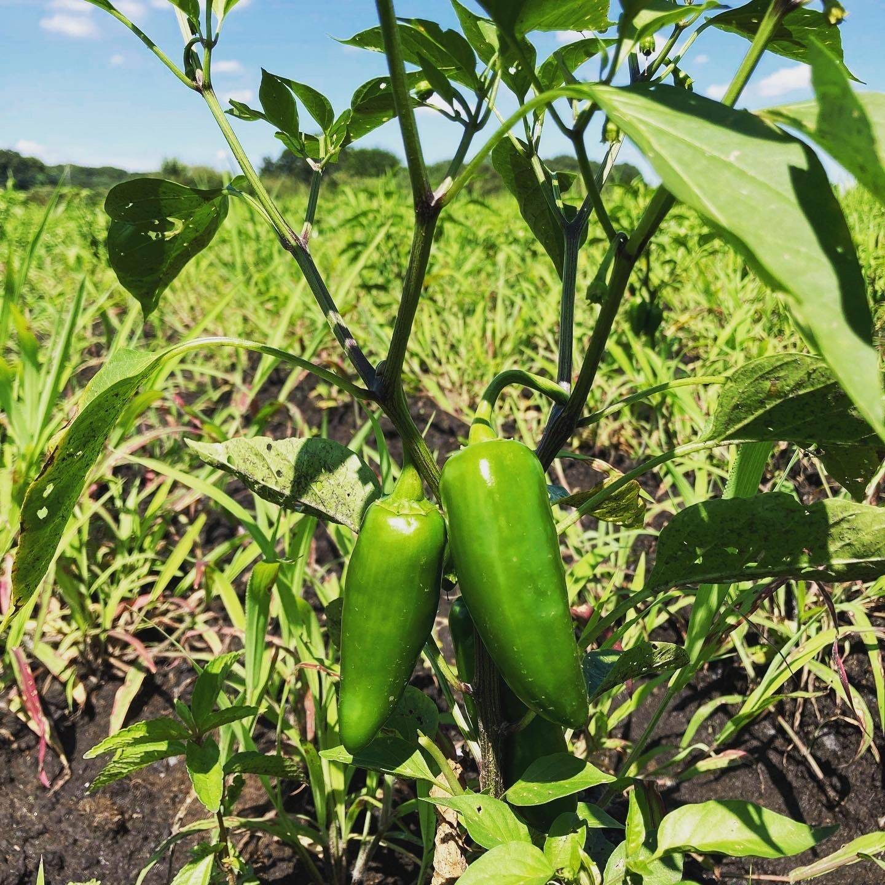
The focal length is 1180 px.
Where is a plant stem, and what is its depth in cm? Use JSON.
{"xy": [295, 249], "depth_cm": 36.5}
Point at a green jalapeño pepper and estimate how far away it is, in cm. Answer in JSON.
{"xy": [514, 573], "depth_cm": 33.4}
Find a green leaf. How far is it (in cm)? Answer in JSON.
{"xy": [72, 466], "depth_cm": 34.0}
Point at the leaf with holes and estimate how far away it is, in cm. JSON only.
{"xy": [299, 474], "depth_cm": 40.5}
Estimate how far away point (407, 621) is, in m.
0.348
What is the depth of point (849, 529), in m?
0.351
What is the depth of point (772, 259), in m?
0.244
